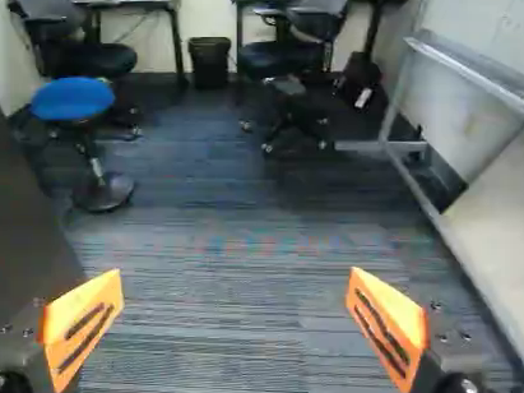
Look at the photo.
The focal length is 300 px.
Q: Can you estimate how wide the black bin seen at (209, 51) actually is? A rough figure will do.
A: I'd put it at 30 centimetres.
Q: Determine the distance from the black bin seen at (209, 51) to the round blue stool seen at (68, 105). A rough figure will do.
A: Straight line: 172 centimetres.
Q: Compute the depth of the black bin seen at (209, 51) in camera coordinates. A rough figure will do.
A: Estimated at 257 centimetres.
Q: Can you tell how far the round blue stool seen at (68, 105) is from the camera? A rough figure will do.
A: It's roughly 119 centimetres from the lens.
